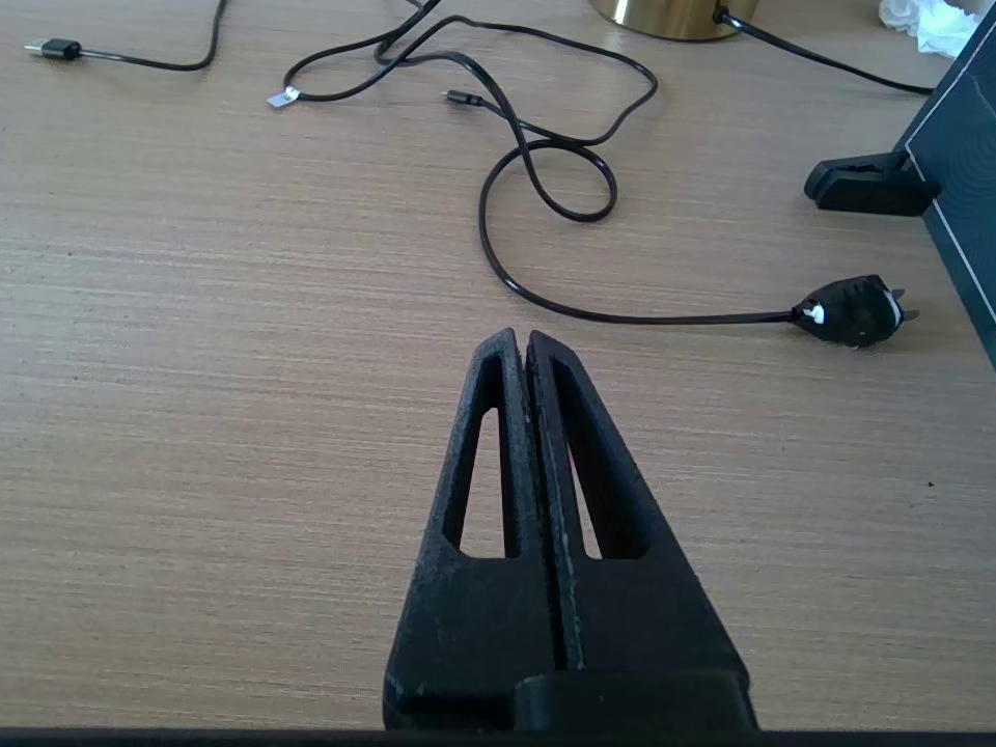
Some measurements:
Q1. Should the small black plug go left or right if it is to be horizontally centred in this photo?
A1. left

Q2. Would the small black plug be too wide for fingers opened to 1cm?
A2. yes

